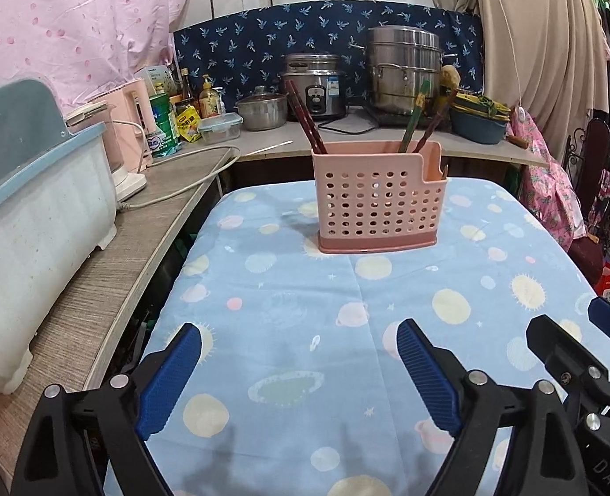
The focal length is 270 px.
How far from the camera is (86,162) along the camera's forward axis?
0.256 meters

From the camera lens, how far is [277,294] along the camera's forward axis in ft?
1.107

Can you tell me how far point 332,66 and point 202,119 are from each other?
1.673 ft

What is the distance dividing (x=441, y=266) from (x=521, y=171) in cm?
83.8

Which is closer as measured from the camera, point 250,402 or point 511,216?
point 250,402

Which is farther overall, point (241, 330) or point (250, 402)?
point (241, 330)

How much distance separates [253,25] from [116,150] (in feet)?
2.829

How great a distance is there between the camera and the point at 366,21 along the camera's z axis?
848mm

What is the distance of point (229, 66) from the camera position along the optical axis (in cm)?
101.1

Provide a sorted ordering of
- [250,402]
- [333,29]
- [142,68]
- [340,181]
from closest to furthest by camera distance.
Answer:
[250,402] → [340,181] → [142,68] → [333,29]

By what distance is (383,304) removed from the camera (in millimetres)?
310

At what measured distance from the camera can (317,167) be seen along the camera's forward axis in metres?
0.321

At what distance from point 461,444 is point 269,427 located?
213 millimetres

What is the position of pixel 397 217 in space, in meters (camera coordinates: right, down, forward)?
(0.127, -0.042, 0.355)

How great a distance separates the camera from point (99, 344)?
0.205 metres

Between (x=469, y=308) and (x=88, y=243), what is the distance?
1.671ft

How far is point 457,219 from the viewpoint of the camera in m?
0.434

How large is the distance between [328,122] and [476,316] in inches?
32.46

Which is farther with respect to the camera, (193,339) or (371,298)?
(371,298)

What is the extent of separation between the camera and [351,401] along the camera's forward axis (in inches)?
8.76

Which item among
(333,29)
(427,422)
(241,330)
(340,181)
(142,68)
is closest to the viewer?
(427,422)

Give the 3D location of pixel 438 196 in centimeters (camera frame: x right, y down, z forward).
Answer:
(18.5, -7.1, 34.1)

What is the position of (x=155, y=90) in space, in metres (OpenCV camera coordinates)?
(-0.593, -0.630, 0.827)
